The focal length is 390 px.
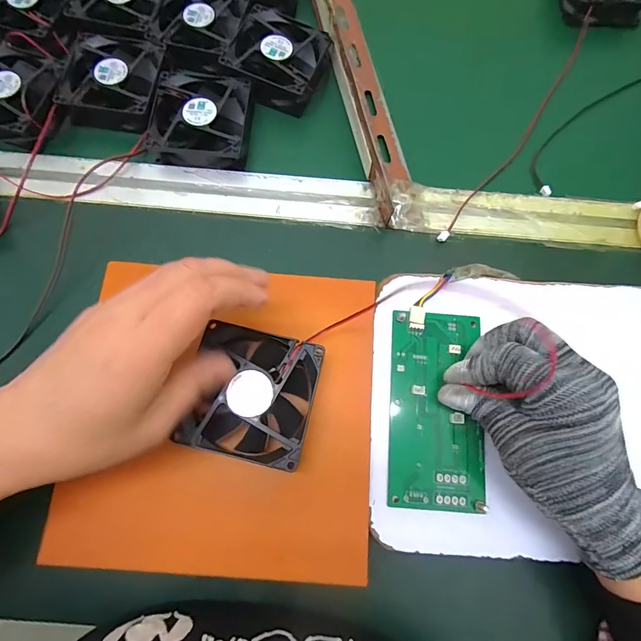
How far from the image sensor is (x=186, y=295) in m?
0.180

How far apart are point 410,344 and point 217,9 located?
372 mm

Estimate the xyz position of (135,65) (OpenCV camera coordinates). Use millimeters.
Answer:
(-167, -229, 353)

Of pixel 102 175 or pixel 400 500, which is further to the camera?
pixel 102 175

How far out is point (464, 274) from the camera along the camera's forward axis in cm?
30.0

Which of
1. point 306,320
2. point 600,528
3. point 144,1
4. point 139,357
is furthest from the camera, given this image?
point 144,1

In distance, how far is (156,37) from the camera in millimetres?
358

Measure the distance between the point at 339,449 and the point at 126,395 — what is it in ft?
0.473

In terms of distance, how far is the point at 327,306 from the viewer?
0.294m

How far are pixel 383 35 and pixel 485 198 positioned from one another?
0.285 m

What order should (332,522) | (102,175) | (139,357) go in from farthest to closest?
(102,175) > (332,522) > (139,357)

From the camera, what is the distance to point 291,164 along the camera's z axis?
1.255 ft

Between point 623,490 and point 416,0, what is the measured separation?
53.2 cm

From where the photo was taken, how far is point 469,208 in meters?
0.340

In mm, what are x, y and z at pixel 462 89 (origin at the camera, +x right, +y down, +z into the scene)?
(187, -304, 516)

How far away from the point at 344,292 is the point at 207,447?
14.2 centimetres

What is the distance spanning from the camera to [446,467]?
26.5cm

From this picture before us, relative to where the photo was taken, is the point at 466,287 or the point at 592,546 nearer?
the point at 592,546

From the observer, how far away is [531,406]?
221mm

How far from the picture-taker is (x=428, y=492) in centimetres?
26.1

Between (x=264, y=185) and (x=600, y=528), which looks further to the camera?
(x=264, y=185)

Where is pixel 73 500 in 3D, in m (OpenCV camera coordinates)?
(-0.156, 0.113, 0.247)

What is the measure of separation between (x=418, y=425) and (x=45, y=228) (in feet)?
1.183
